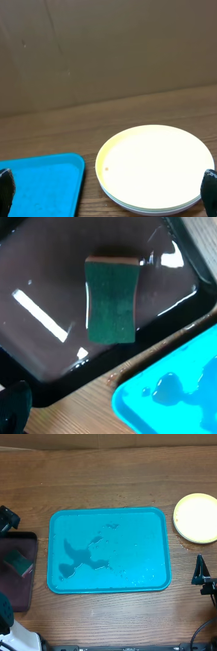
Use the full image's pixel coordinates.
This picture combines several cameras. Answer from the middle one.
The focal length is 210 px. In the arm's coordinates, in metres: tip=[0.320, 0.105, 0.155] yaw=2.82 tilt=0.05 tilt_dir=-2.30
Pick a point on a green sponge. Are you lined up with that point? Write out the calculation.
Green sponge: pixel (111, 299)
Where the gripper would land: (128, 301)
Error right in the picture ≈ -0.018 m
Error up in the picture ≈ 0.003 m
Picture right, in the arm's axes = (cos(yaw), sin(yaw)) = (cos(2.82), sin(2.82)) = (-0.949, 0.316)
Picture up, in the arm's axes = (-sin(yaw), cos(yaw)) = (-0.316, -0.949)
Move = error right × picture right + error up × picture up = -0.018 × (-0.949, 0.316) + 0.003 × (-0.316, -0.949) = (0.016, -0.009) m
Target = tip + move = (0.320, 0.105) + (0.016, -0.009) = (0.336, 0.096) m
Distance to move = √(0.016² + (-0.009)²) = 0.018 m
Lined up (within 0.02 m)? 0.018 < 0.02, so yes
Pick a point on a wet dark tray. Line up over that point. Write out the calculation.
Wet dark tray: pixel (4, 313)
Where the gripper would land: (128, 301)
Error right in the picture ≈ -0.152 m
Error up in the picture ≈ -0.027 m
Picture right, in the arm's axes = (cos(yaw), sin(yaw)) = (cos(2.82), sin(2.82)) = (-0.949, 0.316)
Picture up, in the arm's axes = (-sin(yaw), cos(yaw)) = (-0.316, -0.949)
Move = error right × picture right + error up × picture up = -0.152 × (-0.949, 0.316) + (-0.027) × (-0.316, -0.949) = (0.153, -0.022) m
Target = tip + move = (0.320, 0.105) + (0.153, -0.022) = (0.473, 0.083) m
Distance to move = √(0.153² + (-0.022)²) = 0.155 m
Lined up before moving (within 0.02 m)? 0.155 ≥ 0.02, so no
